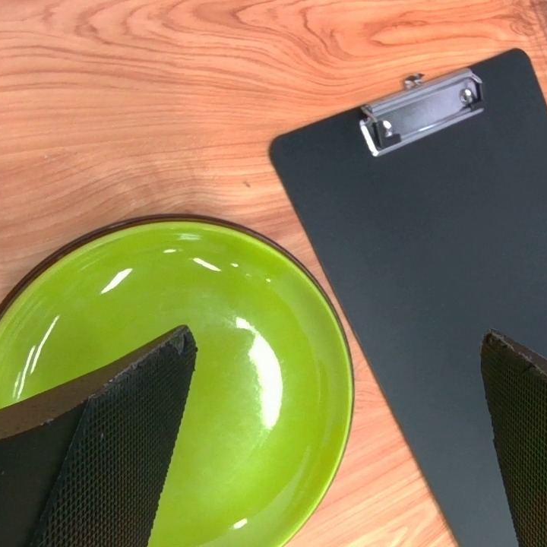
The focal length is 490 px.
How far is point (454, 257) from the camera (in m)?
0.306
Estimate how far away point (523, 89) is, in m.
0.347
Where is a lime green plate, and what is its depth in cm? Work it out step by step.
Location: (160, 272)
Edge pixels: (31, 271), (332, 476)
Apparent size = √((332 - 31)² + (476 - 271)²) = 364 px
Physical size ≈ 15.4 cm
Depth = focal length × physical size / apparent size = 490 × 15.4 / 364 = 20.7 cm
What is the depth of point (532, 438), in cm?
10.7
